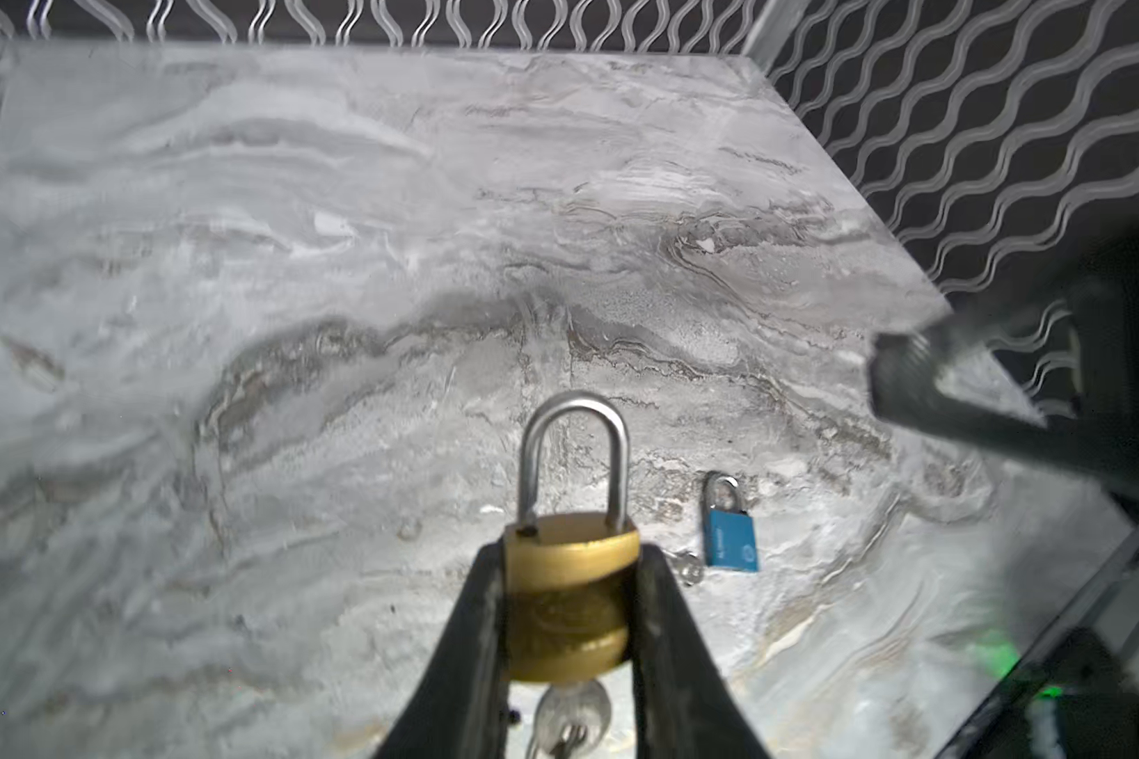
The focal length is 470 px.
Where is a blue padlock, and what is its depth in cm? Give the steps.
Location: (729, 538)
Endpoints: (701, 524), (753, 520)
Apparent span = √((753 - 701)² + (524 - 520)²) = 52 px
True span ≈ 3.9 cm
Depth = focal length × true span / apparent span = 470 × 3.9 / 52 = 35.2 cm
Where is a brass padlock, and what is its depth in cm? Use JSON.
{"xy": [571, 575], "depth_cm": 8.0}
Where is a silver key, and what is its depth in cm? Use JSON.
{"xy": [575, 712], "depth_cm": 6.0}
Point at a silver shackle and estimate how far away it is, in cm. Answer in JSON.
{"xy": [575, 451], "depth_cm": 34.3}
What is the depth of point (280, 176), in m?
0.39
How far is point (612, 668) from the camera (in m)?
0.07
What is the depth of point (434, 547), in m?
0.29
